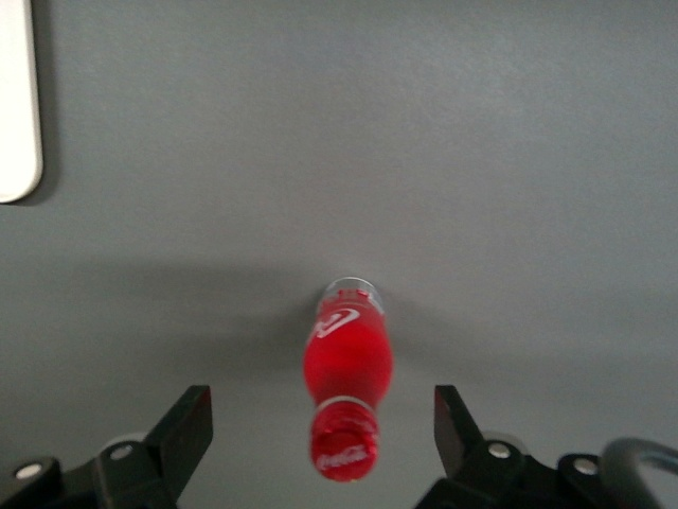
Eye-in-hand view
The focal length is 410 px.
Input: Estimate the distance from the camera to pixel column 595, row 261.
Output: Somewhere near 12.9 in.
Input: More than 7 in between the camera and pixel column 557, row 117?
Output: Yes.
Input: Which one's nearer, pixel column 600, row 380 or pixel column 510, row 467?
Output: Pretty sure it's pixel column 510, row 467.
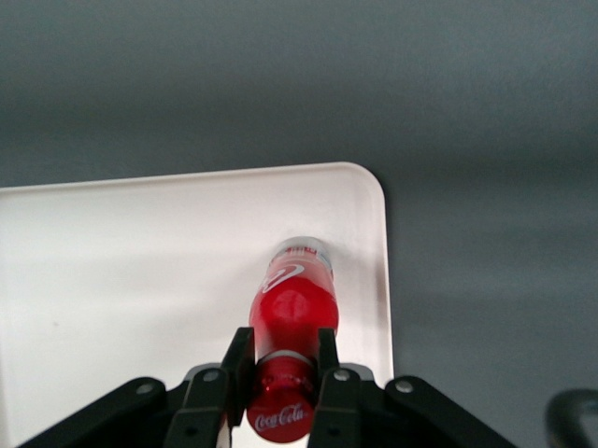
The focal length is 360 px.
Input: Estimate the distance from the camera to pixel column 205, row 233.
Output: Somewhere near 12.7 in.
Input: More than 30 in between the camera and pixel column 38, row 426?
Output: No.
Input: Which one's nearer, pixel column 202, row 391 or pixel column 59, row 299?
Output: Pretty sure it's pixel column 202, row 391.
